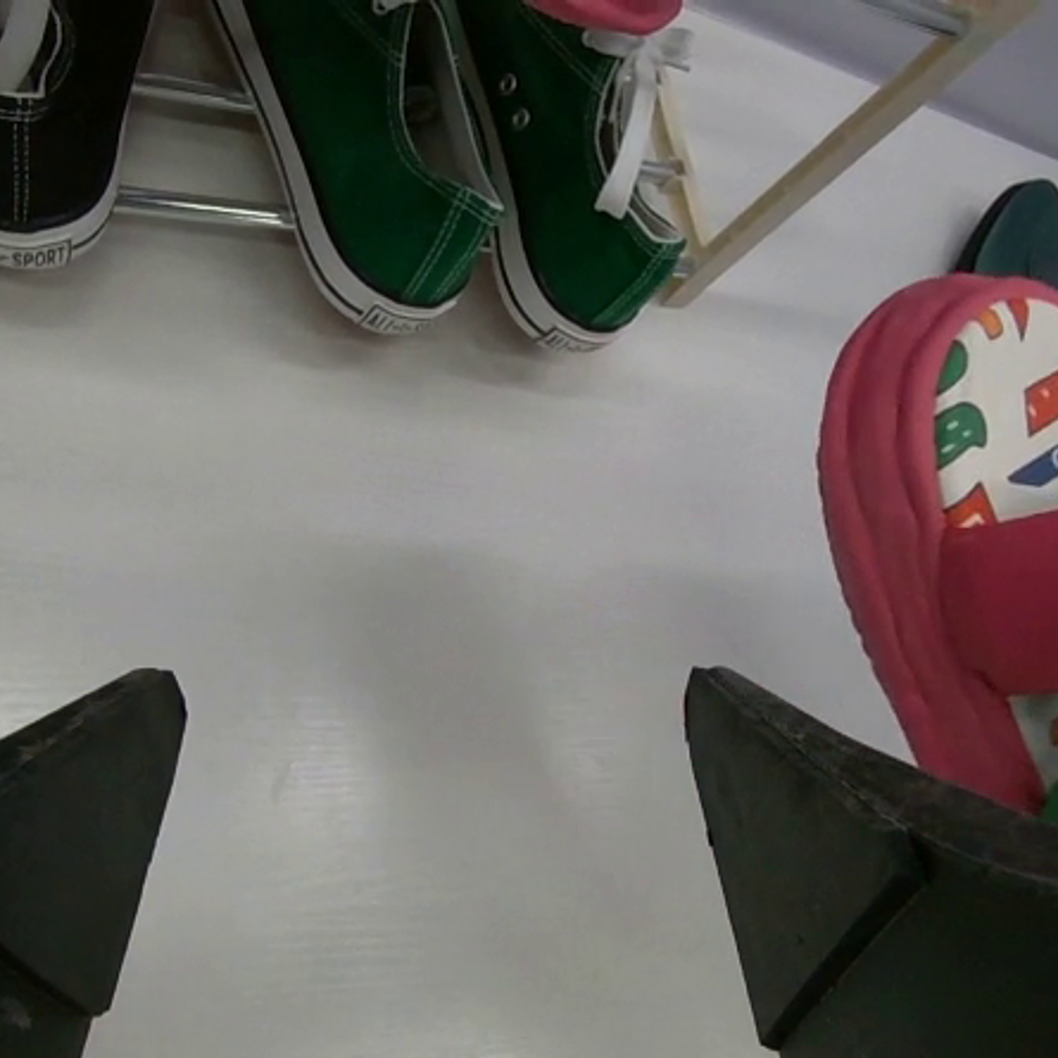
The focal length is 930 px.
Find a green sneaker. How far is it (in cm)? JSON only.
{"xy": [395, 219], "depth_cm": 34.6}
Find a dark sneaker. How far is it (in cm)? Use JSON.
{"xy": [24, 82], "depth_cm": 28.4}
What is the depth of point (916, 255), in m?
0.62
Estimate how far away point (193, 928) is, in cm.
32.1
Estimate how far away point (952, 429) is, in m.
0.22
